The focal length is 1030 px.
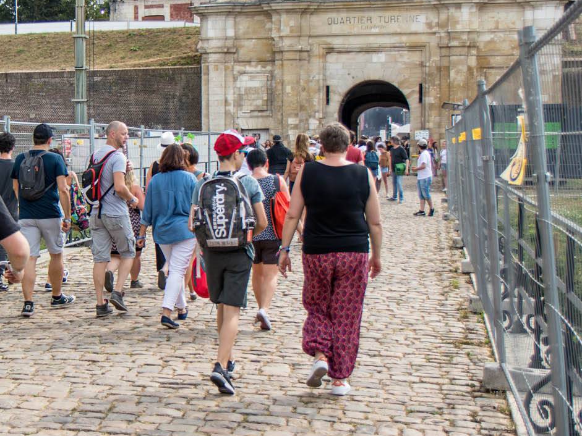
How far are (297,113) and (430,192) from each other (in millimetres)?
13447

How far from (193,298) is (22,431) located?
18.1 ft

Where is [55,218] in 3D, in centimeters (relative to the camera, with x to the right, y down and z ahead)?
(-236, 1, 1018)

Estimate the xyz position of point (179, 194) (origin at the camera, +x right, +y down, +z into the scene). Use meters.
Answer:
(-1.02, -0.21, 9.43)

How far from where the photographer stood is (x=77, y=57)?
933 inches

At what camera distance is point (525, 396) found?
665cm

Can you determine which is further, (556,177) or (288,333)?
(288,333)

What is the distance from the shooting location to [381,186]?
35.1 metres

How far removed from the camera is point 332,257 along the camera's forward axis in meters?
7.20

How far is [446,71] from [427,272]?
82.8 ft

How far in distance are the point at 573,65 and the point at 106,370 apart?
4788 millimetres

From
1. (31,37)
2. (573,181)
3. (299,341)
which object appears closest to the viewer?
(573,181)

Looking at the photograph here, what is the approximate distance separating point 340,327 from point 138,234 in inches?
221

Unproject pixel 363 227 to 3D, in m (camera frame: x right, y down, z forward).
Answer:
(0.48, 0.06, 7.23)

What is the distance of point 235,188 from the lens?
7.48 meters

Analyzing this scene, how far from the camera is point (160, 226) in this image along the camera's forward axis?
936 cm

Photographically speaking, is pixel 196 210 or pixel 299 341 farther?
pixel 299 341

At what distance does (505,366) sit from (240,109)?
105 ft

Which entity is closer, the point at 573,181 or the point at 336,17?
the point at 573,181

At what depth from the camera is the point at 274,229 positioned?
1013 cm

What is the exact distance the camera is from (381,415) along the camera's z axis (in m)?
6.75

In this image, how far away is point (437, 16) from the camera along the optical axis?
126 feet

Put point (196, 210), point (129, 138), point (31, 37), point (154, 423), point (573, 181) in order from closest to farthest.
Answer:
point (573, 181)
point (154, 423)
point (196, 210)
point (129, 138)
point (31, 37)
